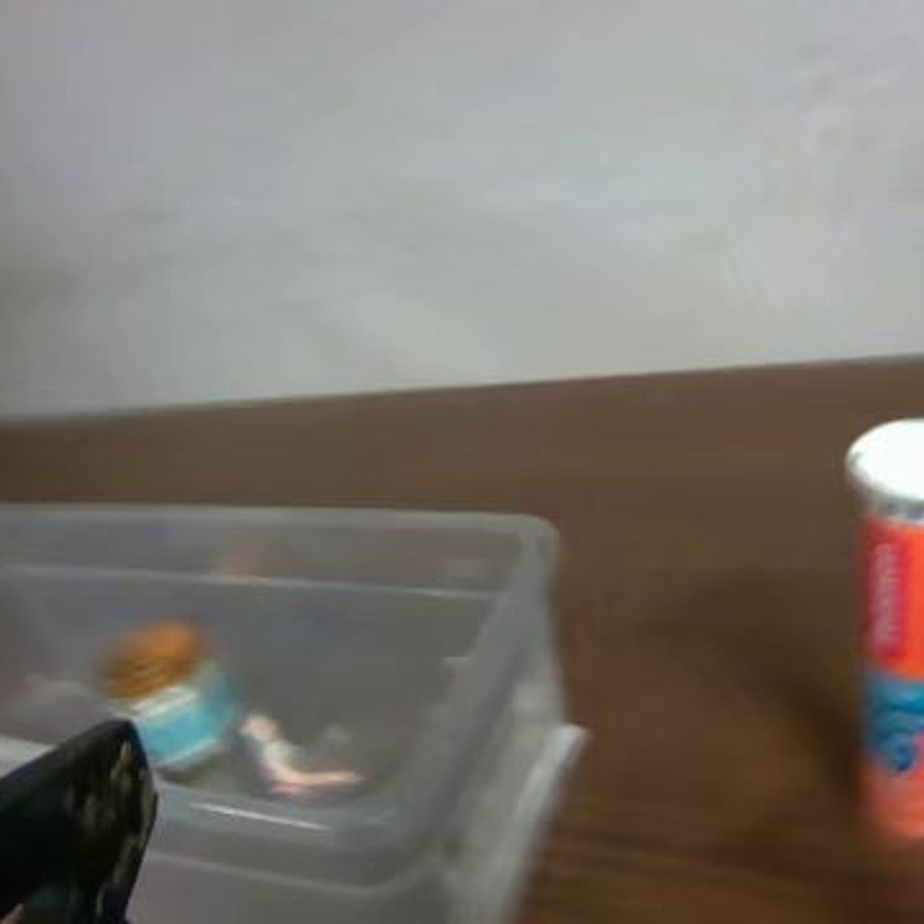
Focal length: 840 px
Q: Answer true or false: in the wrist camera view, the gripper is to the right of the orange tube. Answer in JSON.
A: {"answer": "false"}
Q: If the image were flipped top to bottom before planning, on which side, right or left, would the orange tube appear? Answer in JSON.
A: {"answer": "right"}
